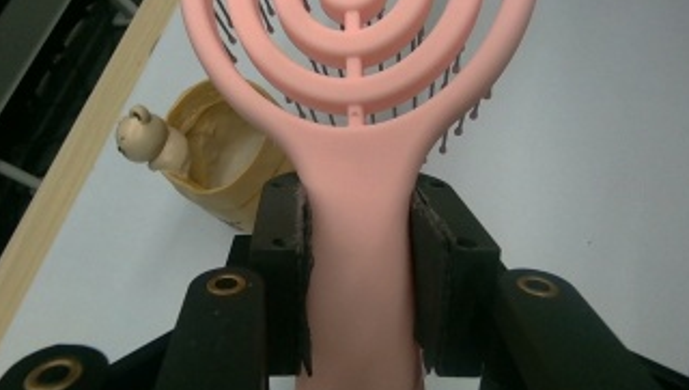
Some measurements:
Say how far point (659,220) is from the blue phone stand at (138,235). not in view
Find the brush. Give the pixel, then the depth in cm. (362,52), 9.4 centimeters
